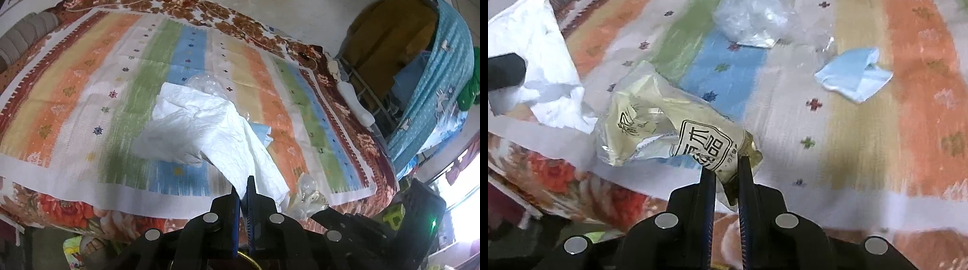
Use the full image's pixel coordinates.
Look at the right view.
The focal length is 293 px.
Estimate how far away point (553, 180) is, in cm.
39.1
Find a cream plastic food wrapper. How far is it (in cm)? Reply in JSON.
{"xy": [670, 134], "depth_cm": 12.1}
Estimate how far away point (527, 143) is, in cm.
43.0
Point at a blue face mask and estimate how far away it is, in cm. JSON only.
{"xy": [855, 75], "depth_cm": 33.7}
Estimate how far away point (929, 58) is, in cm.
35.6
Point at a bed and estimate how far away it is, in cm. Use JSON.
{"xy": [917, 89], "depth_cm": 32.7}
